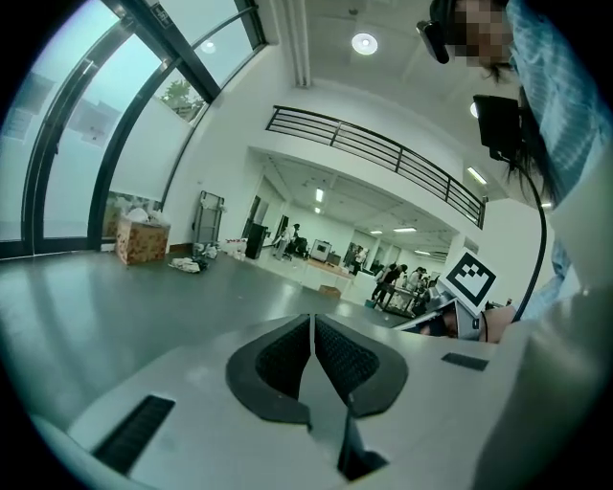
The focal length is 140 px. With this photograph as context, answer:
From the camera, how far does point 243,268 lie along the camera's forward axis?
2.442 meters

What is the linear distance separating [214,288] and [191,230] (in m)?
1.240

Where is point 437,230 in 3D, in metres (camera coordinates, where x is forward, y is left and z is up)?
(3.495, -3.711, 0.373)

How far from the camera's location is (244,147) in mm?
2484

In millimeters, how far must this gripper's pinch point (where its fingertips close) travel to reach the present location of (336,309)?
2322

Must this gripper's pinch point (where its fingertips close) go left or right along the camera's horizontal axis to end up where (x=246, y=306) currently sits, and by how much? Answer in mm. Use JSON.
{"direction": "left", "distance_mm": 712}

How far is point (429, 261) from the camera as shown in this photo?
5.432m

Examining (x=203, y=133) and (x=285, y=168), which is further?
(x=285, y=168)

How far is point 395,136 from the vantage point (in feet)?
8.462

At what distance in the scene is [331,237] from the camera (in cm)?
592.7

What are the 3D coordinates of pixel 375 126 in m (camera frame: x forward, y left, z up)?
(2.587, -1.444, 2.617)

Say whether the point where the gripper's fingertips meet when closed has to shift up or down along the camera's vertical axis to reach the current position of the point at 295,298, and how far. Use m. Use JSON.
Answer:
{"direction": "down", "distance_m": 0.785}

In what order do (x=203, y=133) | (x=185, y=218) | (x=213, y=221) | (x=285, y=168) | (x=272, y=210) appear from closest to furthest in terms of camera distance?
(x=203, y=133)
(x=185, y=218)
(x=213, y=221)
(x=285, y=168)
(x=272, y=210)

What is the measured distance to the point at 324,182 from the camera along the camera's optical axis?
12.602 ft

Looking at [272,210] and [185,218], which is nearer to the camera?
[185,218]

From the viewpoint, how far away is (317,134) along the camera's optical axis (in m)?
2.620

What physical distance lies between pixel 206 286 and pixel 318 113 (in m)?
3.796

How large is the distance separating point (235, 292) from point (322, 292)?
1.684 m

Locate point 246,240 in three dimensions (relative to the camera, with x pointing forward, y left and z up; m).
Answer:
(3.953, 1.867, 0.059)

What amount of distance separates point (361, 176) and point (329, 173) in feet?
3.314

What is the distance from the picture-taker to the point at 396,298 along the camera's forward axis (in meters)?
2.945

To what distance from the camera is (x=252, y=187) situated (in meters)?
3.462

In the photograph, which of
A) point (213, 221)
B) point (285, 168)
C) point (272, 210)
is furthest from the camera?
point (272, 210)

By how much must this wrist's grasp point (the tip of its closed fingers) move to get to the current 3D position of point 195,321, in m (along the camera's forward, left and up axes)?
(0.789, 0.940, -0.580)

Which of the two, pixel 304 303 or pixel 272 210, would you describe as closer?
pixel 304 303

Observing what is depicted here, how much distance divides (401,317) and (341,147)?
375.5 centimetres

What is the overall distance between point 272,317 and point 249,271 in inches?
49.01
